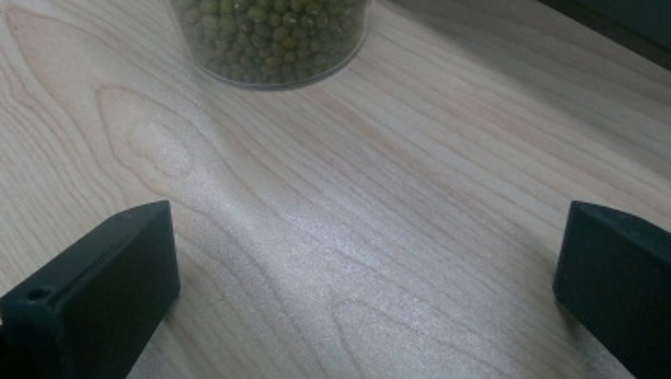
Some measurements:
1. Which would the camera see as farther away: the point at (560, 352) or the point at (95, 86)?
The point at (95, 86).
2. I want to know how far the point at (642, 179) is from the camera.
10.4 centimeters.
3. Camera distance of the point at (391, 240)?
9.5 centimeters.
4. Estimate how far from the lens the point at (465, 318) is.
8.7 centimeters.
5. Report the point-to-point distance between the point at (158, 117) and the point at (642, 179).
12.9 centimeters.
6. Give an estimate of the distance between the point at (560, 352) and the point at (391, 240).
4.2 centimeters.
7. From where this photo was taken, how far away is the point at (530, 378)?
8.2 centimeters.
